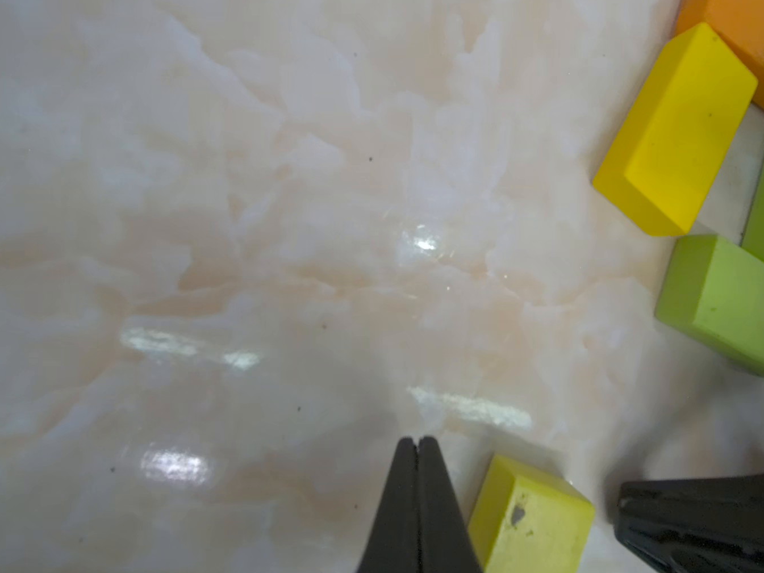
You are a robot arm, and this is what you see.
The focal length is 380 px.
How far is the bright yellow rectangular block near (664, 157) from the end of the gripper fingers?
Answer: 0.109 m
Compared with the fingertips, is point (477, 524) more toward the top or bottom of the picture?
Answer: bottom
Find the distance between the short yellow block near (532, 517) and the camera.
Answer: 0.101 m
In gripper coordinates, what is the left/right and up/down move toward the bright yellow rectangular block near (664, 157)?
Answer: 0.076 m right, then 0.057 m up
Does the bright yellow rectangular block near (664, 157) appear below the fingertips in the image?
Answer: nope
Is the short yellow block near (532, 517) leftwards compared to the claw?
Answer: nope
